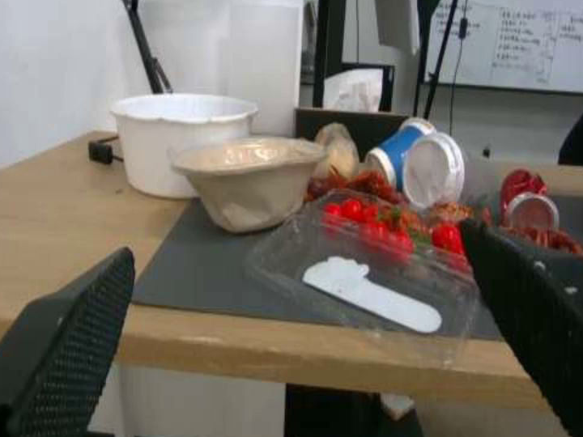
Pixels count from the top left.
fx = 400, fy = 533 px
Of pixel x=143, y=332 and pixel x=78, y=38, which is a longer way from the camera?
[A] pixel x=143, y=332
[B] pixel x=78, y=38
B
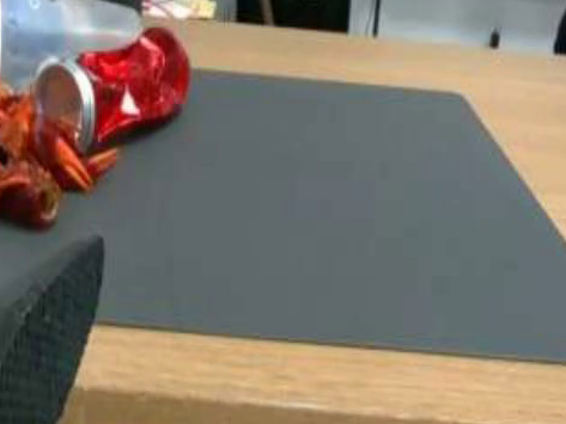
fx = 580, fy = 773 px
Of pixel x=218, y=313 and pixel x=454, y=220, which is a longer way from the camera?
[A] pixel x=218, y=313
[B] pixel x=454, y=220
B
